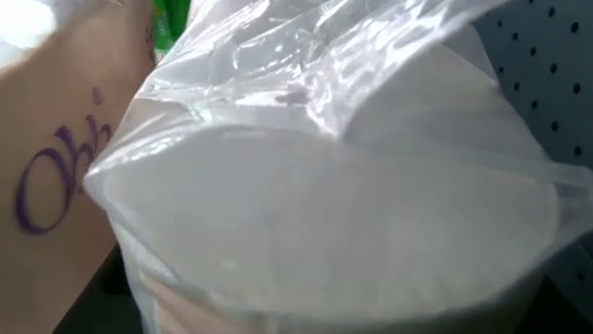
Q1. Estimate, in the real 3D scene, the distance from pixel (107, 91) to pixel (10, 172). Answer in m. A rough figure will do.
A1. 0.04

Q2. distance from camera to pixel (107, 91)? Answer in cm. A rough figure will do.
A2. 12

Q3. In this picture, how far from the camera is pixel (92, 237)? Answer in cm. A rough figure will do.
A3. 11

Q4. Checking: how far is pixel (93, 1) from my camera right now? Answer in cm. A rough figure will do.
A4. 12

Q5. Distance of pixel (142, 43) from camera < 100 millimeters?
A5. no

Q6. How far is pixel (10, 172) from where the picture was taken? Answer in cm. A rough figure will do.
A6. 9

